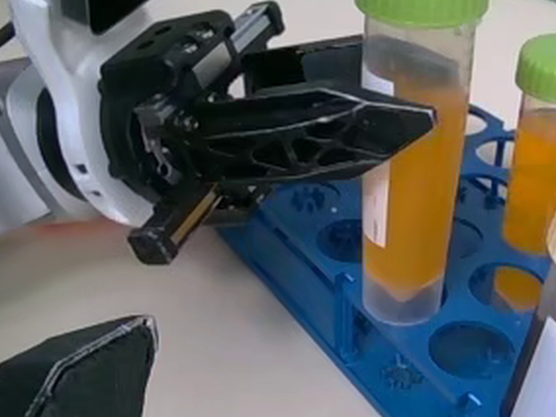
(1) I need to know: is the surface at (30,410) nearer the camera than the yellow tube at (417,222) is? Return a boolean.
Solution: True
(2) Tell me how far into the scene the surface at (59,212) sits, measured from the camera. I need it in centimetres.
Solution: That's 29.2 centimetres.
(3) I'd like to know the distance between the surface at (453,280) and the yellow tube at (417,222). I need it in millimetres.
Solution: The distance is about 43 millimetres.
